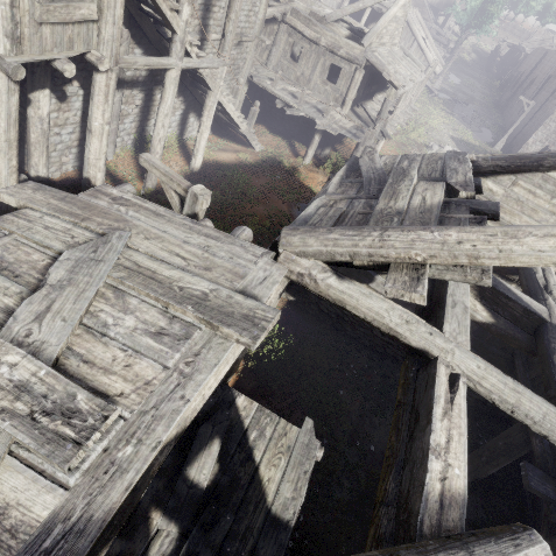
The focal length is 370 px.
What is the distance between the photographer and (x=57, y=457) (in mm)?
2491

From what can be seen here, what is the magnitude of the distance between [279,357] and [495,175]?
262 inches

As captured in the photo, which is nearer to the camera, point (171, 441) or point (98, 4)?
point (171, 441)

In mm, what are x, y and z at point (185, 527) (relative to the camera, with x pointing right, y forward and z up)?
(-1178, 5201, -3206)

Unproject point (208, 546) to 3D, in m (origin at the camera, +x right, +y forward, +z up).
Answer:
(-0.87, 5.07, -3.35)

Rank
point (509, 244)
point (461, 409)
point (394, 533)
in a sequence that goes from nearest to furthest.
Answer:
point (394, 533) → point (509, 244) → point (461, 409)

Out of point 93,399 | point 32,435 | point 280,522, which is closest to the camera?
point 32,435

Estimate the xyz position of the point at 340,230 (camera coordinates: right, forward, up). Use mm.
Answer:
(785, 4546, 605)

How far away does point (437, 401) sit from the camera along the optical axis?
4.03 meters

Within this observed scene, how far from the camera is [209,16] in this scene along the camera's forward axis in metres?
13.4

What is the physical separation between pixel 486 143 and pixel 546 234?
121 feet

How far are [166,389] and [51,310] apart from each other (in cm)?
122

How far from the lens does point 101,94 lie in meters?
9.20

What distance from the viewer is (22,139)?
1149 centimetres

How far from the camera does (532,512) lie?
975 cm

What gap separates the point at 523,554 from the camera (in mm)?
2885

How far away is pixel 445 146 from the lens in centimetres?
2732

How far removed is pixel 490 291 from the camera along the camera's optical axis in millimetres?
6238

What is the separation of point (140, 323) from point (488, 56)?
87.3m

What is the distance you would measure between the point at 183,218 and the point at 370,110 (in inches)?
768

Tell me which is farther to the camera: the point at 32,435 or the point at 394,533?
the point at 394,533

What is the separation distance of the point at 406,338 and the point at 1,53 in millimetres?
8845

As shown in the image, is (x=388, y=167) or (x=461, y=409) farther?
(x=388, y=167)
